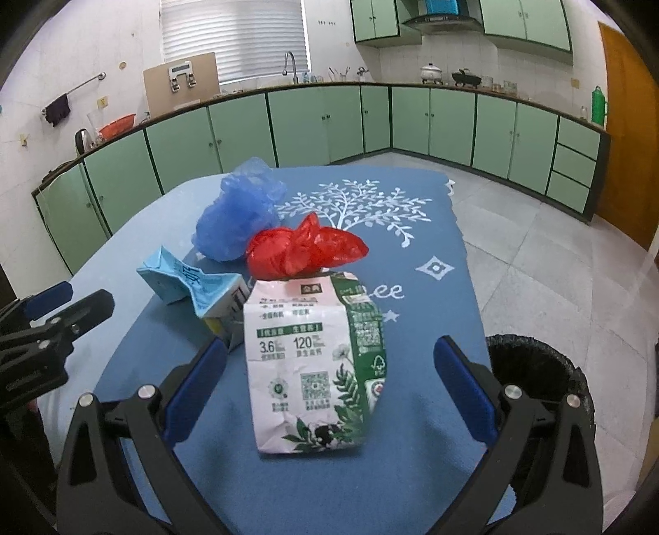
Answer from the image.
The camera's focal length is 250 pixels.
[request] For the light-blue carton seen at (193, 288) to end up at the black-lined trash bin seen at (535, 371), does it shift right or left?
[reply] right
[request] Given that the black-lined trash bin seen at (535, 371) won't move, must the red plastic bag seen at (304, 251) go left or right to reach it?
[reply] right
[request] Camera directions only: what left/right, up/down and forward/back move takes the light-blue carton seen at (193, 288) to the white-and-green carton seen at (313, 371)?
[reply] right: 3.1 inches; down: 1.4 inches; back: 1.2 inches
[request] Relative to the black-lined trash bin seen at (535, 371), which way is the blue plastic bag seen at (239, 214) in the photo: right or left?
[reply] left
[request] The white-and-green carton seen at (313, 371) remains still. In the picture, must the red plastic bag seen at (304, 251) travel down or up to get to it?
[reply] down
